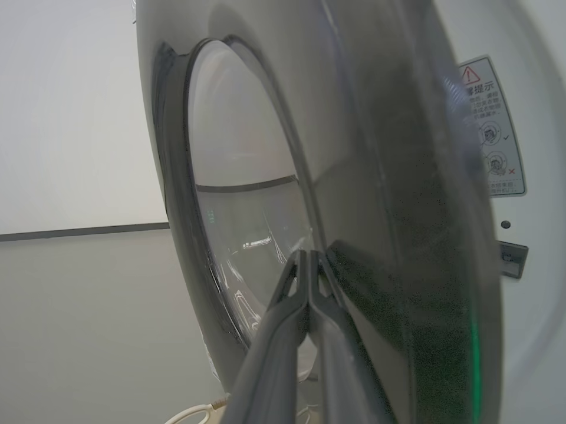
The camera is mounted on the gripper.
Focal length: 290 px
[request] Out of the point at 132,312 and the point at 465,52, which is closer in?
[reply] point at 465,52
[request] Out of the point at 509,188 and the point at 39,333, which is closer in?
[reply] point at 509,188
[request] For this image, determine the depth of the point at 552,374. In m, please. Roughly is fine.
[reply] 0.14
[request] How much distance separates the camera from the point at 555,308, in m? Roughly is fine.
[reply] 0.13
[request] Between the point at 465,52 and the point at 552,374, how far is it, in m? Roughly is fine.
[reply] 0.17
[request] What's the distance to the point at 519,295 from the camera position, in m? Roughly is fine.
[reply] 0.15
[request] Estimate the distance that separates the point at 39,333 and the point at 509,188. In m, please. Roughly is fine.
[reply] 1.09
